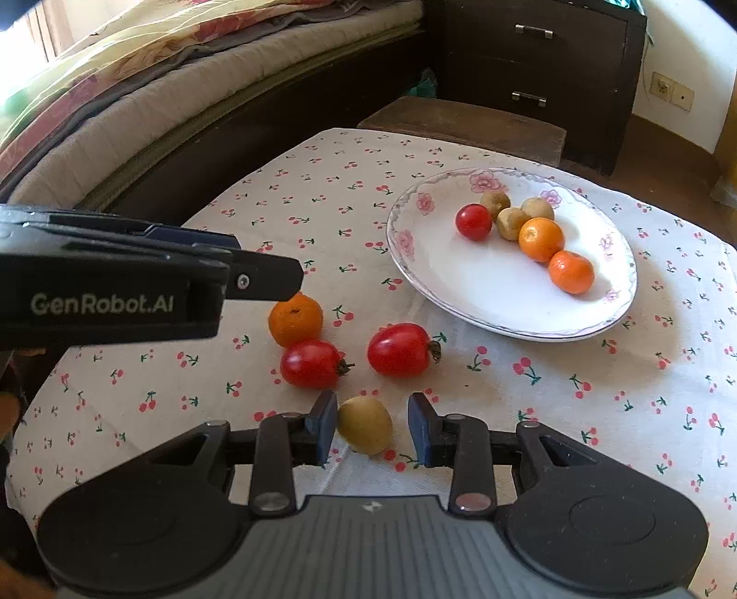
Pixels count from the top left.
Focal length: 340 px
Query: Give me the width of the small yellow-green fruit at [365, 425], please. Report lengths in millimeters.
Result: 22 millimeters.
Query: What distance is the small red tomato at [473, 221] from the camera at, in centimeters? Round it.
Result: 24 centimeters.
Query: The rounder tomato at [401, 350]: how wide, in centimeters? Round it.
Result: 3 centimeters.
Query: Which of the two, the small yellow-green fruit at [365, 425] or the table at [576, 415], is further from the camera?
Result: The table.
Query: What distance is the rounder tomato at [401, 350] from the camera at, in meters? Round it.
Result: 0.18 meters.
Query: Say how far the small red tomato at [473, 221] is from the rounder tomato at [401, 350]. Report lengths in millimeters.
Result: 124 millimeters.
